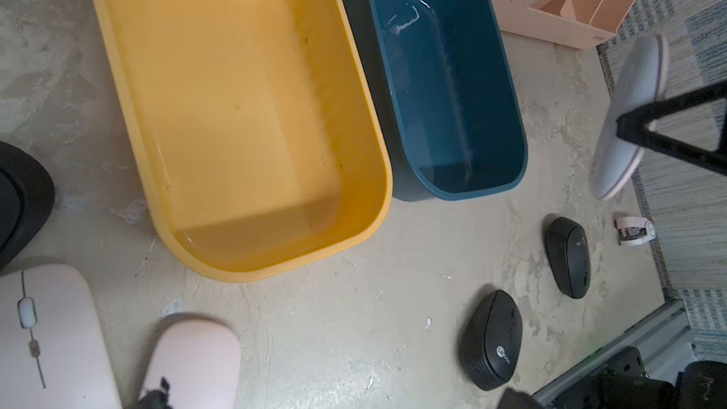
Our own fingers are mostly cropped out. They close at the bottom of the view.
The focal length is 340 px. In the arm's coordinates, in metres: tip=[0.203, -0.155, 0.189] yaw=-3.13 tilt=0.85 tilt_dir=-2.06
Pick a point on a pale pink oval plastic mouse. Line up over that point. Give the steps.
Pale pink oval plastic mouse: at (196, 352)
Where the gripper would land: (229, 351)
Gap right in the picture ≈ -0.020 m
Gap up in the picture ≈ 0.000 m
Picture right, in the arm's axes = (cos(yaw), sin(yaw)) = (cos(-3.13), sin(-3.13)) = (-1.000, -0.012)
Picture up, in the arm's axes = (-sin(yaw), cos(yaw)) = (0.012, -1.000)
Move = gap right * picture right + gap up * picture up = -0.020 * (-1.000, -0.012) + 0.000 * (0.012, -1.000) = (0.020, 0.000) m
Target = tip + move = (0.203, -0.155) + (0.020, 0.000) = (0.223, -0.155) m
Distance to move = sqrt(0.020^2 + 0.000^2) = 0.02000 m
Lined up before moving (within 0.02 m)? 0.02000 >= 0.02, so no
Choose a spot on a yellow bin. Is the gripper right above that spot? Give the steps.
Yellow bin: at (251, 118)
Where the gripper would land: (229, 351)
Gap right in the picture ≈ 0.004 m
Gap up in the picture ≈ 0.164 m
Picture right, in the arm's axes = (cos(yaw), sin(yaw)) = (cos(-3.13), sin(-3.13)) = (-1.000, -0.012)
Picture up, in the arm's axes = (-sin(yaw), cos(yaw)) = (0.012, -1.000)
Move = gap right * picture right + gap up * picture up = 0.004 * (-1.000, -0.012) + 0.164 * (0.012, -1.000) = (-0.002, -0.164) m
Target = tip + move = (0.203, -0.155) + (-0.002, -0.164) = (0.201, -0.319) m
Distance to move = sqrt((-0.002)^2 + (-0.164)^2) = 0.164 m
Lined up (within 0.02 m)? 0.164 >= 0.02, so no
